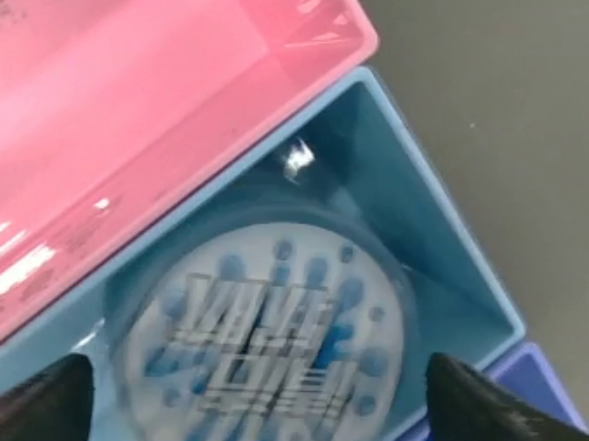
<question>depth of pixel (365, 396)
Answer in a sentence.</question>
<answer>The camera is separated from pixel (365, 396) by 5.7 in.</answer>
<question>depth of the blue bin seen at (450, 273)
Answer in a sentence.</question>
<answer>The camera is separated from the blue bin seen at (450, 273) by 6.4 in.</answer>
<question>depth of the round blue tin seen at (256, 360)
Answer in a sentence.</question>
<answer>The camera is separated from the round blue tin seen at (256, 360) by 5.3 in.</answer>
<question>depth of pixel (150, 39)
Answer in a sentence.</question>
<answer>The camera is separated from pixel (150, 39) by 7.3 in.</answer>
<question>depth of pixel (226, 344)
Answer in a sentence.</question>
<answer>The camera is separated from pixel (226, 344) by 5.2 in.</answer>
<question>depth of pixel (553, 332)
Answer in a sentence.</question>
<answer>The camera is separated from pixel (553, 332) by 9.8 in.</answer>
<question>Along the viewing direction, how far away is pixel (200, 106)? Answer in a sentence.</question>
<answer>The estimated depth of pixel (200, 106) from the camera is 7.5 in.</answer>
